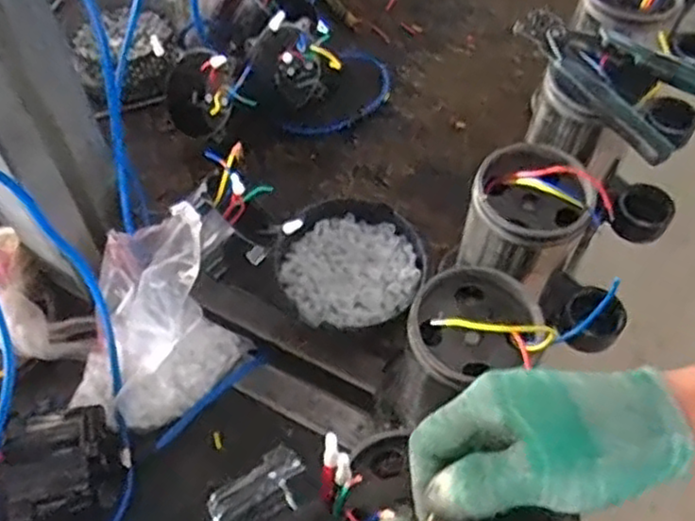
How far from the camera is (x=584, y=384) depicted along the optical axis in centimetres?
34.7

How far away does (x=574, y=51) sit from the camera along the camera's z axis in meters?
0.603

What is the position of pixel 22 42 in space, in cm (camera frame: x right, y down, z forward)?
(-21.7, -14.5, 46.4)

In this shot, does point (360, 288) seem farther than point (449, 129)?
No

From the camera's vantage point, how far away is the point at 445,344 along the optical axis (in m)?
0.491

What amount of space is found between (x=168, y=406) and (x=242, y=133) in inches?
12.68

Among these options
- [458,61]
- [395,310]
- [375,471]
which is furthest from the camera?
[458,61]

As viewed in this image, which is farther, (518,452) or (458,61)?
(458,61)

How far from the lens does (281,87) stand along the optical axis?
803mm

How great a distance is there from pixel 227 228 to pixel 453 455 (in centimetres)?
34.7

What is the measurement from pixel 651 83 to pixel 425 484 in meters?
0.411

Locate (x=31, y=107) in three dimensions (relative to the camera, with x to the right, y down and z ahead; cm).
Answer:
(-22.6, -11.0, 49.6)

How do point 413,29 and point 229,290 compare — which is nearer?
point 229,290

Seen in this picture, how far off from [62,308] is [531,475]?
1.623ft

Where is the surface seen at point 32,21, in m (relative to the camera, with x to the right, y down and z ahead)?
(-0.210, -0.160, 0.464)

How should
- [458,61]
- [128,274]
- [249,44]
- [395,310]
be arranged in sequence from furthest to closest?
[458,61], [249,44], [395,310], [128,274]

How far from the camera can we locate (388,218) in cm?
70.2

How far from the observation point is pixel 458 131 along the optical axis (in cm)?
81.6

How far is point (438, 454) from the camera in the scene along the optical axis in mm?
363

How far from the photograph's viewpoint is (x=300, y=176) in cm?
78.3

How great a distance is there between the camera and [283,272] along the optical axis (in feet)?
2.245

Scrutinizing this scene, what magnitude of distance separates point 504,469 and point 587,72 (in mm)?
378

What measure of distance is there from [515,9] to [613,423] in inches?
28.43
